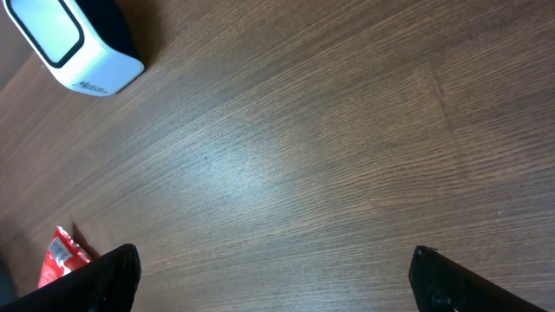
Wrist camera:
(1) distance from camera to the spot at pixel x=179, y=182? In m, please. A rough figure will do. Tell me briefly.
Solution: The camera sees the spot at pixel x=179, y=182 at a depth of 0.34 m.
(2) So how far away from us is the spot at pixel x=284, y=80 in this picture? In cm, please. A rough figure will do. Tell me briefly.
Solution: Relative to the camera, the spot at pixel x=284, y=80 sits at a depth of 26 cm.
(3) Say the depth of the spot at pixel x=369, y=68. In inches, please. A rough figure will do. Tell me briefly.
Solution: In camera coordinates, the spot at pixel x=369, y=68 has a depth of 9 in.
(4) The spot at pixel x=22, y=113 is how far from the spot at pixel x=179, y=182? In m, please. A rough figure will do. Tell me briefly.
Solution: The spot at pixel x=179, y=182 and the spot at pixel x=22, y=113 are 0.36 m apart.
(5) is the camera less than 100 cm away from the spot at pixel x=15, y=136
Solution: yes
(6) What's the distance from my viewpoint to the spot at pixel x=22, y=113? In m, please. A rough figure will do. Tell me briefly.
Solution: Relative to the camera, the spot at pixel x=22, y=113 sits at a depth of 0.48 m.
